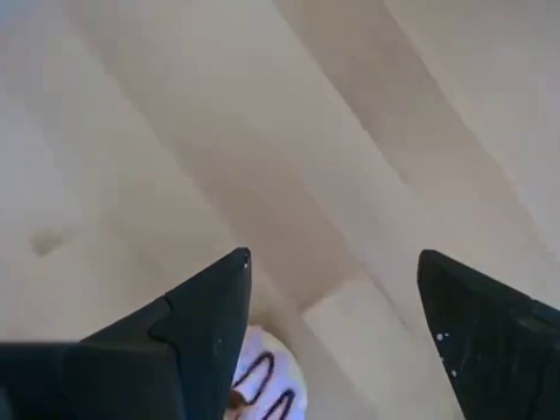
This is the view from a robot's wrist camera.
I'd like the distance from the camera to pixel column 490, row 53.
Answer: Approximately 20.0 cm.
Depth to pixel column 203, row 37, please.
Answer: Approximately 20.6 cm.
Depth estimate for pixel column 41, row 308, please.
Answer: Approximately 22.7 cm.
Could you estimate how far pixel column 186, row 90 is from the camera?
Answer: Approximately 20.9 cm.
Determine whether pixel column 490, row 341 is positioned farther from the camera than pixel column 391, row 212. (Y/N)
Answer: N.
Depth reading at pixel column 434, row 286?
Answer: Approximately 9.5 cm.
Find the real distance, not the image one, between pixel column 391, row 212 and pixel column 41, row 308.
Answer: Approximately 20.9 cm.
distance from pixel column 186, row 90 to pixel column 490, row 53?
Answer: Approximately 16.9 cm.
